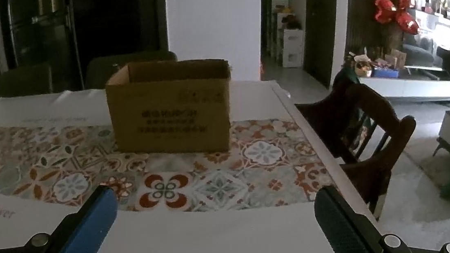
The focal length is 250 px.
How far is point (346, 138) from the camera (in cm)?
69.0
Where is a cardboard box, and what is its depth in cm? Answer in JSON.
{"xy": [165, 105], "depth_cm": 44.0}
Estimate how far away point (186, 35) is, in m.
1.521
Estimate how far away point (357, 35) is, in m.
2.267
